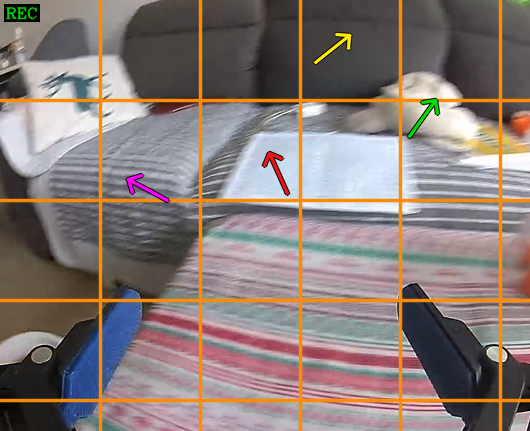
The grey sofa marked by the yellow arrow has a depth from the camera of 77.8 centimeters.
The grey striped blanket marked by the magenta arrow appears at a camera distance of 56.9 centimeters.
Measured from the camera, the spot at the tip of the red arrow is 55.1 centimeters away.
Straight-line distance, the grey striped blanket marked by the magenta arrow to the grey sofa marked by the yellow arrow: 70.3 centimeters.
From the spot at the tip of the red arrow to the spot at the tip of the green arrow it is 40.8 centimeters.
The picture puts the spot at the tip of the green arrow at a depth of 60.2 centimeters.
